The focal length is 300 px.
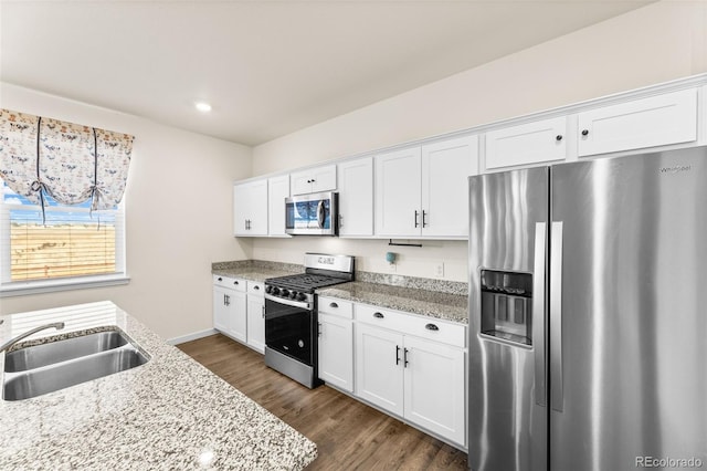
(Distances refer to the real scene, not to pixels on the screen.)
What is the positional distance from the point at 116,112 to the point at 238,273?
224cm

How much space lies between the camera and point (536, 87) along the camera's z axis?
2.21 meters

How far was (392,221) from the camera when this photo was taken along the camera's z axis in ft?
8.55

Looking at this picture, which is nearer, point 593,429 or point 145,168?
point 593,429

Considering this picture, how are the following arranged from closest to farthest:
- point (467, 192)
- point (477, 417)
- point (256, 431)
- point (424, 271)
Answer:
point (256, 431) → point (477, 417) → point (467, 192) → point (424, 271)

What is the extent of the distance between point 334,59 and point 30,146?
2.93m

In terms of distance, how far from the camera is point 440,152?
229cm

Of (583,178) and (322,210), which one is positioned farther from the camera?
(322,210)

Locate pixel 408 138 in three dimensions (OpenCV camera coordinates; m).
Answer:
(0.53, -0.93, 2.90)

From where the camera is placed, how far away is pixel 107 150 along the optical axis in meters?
3.23

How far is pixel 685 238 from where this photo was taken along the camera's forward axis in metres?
1.21

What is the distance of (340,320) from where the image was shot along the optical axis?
2592 millimetres

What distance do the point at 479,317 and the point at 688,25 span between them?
6.75 feet

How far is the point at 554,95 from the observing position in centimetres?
214

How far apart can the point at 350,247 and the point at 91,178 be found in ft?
9.17

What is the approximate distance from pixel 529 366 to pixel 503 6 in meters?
2.05

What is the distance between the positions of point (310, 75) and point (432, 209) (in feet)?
5.03

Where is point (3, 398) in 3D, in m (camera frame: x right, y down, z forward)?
(-1.34, 0.62, 1.15)

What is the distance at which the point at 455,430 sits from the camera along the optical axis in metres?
1.95

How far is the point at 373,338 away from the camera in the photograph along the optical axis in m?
2.38

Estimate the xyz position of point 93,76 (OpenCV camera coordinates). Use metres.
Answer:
(-2.21, -1.35, 2.56)

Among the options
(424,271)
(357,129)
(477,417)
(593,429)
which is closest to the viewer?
(593,429)

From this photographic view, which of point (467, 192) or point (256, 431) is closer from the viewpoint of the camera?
point (256, 431)
